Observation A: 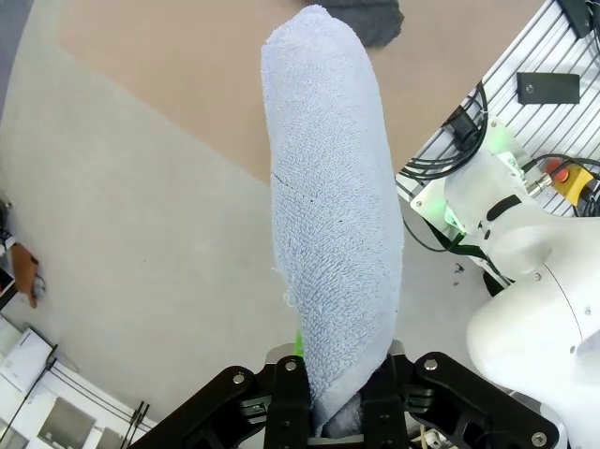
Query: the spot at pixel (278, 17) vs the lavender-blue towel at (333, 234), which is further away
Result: The spot at pixel (278, 17) lies farther out.
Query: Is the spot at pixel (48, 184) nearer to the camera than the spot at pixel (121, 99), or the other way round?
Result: The spot at pixel (121, 99), by the look of it.
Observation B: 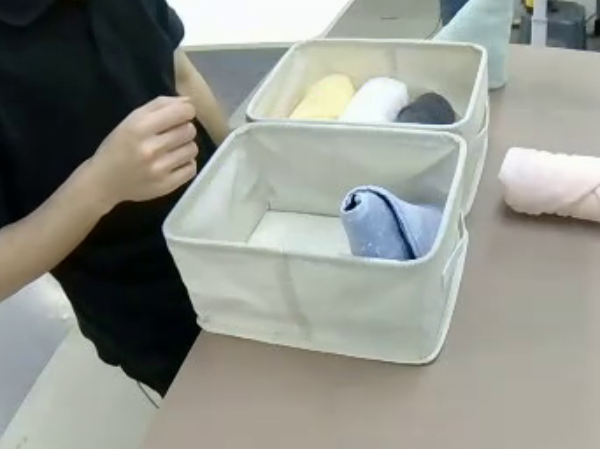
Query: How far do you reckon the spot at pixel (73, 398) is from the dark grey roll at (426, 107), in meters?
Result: Around 1.45m.
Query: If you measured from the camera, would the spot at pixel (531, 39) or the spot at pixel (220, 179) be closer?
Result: The spot at pixel (220, 179) is in front.
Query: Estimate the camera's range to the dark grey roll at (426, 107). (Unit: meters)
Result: Roughly 0.86m from the viewpoint.
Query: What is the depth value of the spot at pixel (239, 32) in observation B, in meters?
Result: Close to 1.41m.
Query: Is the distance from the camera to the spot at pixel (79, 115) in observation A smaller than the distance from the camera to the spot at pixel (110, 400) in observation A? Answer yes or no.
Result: Yes.
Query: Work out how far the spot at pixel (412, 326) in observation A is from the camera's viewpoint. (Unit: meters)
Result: The depth is 1.71m.
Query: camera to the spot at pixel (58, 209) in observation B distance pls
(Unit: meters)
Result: It's about 0.60m away.
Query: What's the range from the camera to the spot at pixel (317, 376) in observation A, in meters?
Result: Looks like 0.10m.
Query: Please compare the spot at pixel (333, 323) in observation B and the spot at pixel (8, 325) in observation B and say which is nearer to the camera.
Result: The spot at pixel (333, 323) in observation B, by the look of it.
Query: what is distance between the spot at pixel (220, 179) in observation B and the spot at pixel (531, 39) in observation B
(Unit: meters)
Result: Around 2.06m.
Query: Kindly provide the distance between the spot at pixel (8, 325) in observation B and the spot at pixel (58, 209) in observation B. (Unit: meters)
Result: I'd say 1.76m.
